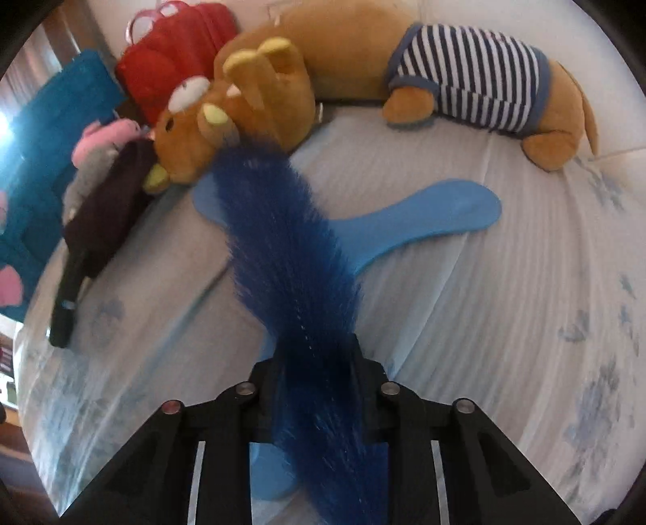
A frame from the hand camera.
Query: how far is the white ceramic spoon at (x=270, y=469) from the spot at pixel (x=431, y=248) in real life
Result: I can't find the white ceramic spoon in this picture.
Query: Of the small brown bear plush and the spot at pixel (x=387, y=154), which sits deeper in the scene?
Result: the spot at pixel (x=387, y=154)
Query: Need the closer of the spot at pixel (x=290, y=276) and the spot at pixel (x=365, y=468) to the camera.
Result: the spot at pixel (x=365, y=468)
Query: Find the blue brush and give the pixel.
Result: (x=283, y=242)
